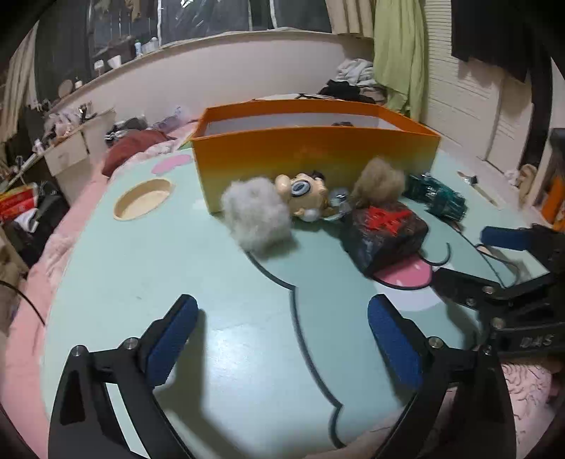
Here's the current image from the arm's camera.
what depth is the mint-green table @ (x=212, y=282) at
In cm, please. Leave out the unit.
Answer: 15.2
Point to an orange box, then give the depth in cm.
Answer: (x=314, y=155), 17.8 centimeters
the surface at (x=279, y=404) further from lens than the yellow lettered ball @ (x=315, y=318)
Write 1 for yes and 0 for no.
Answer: Yellow lettered ball not visible.
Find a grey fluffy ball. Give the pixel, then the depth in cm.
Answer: (x=258, y=215), 15.7 centimeters
